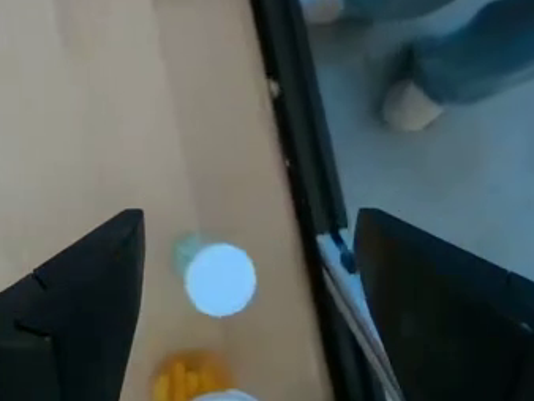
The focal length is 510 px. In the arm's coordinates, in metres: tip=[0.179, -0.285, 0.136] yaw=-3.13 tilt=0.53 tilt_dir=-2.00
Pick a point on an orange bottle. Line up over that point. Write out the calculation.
Orange bottle: at (195, 379)
Spot straight below the gripper: (150, 224)
Gap right in the picture ≈ 0.019 m
Gap up in the picture ≈ -0.070 m
Picture right, in the arm's axes = (cos(yaw), sin(yaw)) = (cos(-3.13), sin(-3.13)) = (-1.000, -0.012)
Picture up, in the arm's axes = (-sin(yaw), cos(yaw)) = (0.012, -1.000)
Move = gap right × picture right + gap up × picture up = 0.019 × (-1.000, -0.012) + (-0.070) × (0.012, -1.000) = (-0.020, 0.070) m
Target = tip + move = (0.179, -0.285) + (-0.020, 0.070) = (0.159, -0.215) m
Length of the move = √((-0.020)² + 0.070²) = 0.073 m
Lined up already (within 0.02 m)? 0.073 ≥ 0.02, so no
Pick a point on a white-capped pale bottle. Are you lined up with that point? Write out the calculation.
White-capped pale bottle: at (220, 280)
Spot straight below the gripper: (150, 224)
Gap right in the picture ≈ 0.016 m
Gap up in the picture ≈ -0.019 m
Picture right, in the arm's axes = (cos(yaw), sin(yaw)) = (cos(-3.13), sin(-3.13)) = (-1.000, -0.012)
Picture up, in the arm's axes = (-sin(yaw), cos(yaw)) = (0.012, -1.000)
Move = gap right × picture right + gap up × picture up = 0.016 × (-1.000, -0.012) + (-0.019) × (0.012, -1.000) = (-0.016, 0.019) m
Target = tip + move = (0.179, -0.285) + (-0.016, 0.019) = (0.163, -0.266) m
Length of the move = √((-0.016)² + 0.019²) = 0.025 m
Lined up (within 0.02 m)? 0.025 ≥ 0.02, so no
